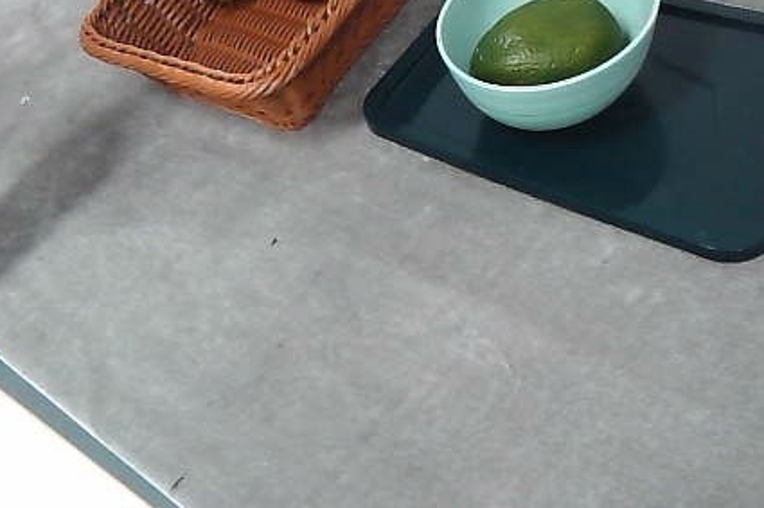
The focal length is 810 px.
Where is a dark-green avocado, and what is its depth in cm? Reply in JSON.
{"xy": [556, 36], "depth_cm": 43.1}
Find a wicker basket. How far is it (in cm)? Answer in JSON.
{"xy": [288, 78], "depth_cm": 47.2}
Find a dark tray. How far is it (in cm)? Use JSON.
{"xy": [703, 162], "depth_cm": 42.8}
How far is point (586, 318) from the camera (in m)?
0.405
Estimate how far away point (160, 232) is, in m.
0.518
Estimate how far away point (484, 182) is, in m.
0.468
